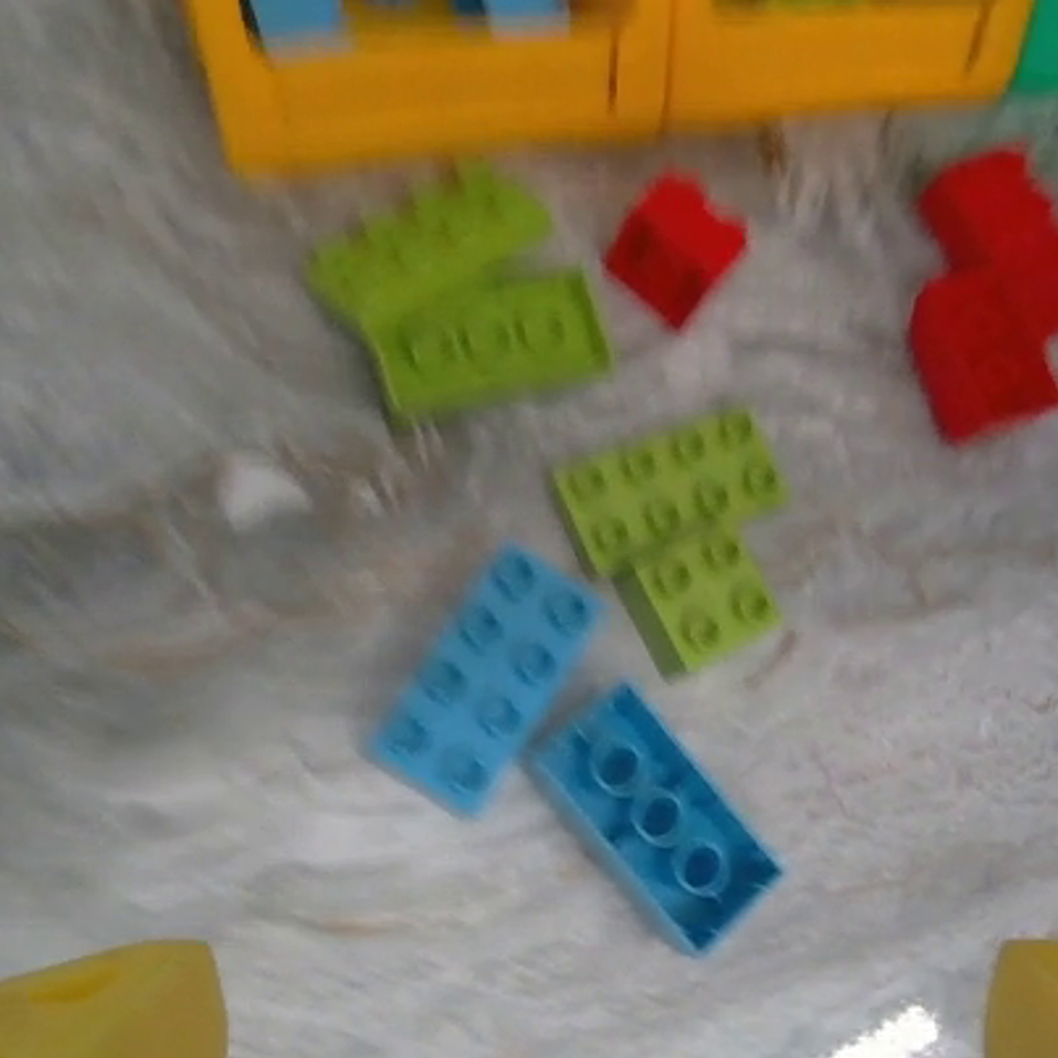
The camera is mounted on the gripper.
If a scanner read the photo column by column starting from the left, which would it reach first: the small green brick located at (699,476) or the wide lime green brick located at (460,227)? the wide lime green brick
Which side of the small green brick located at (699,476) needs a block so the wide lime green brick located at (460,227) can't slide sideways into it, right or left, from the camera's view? left
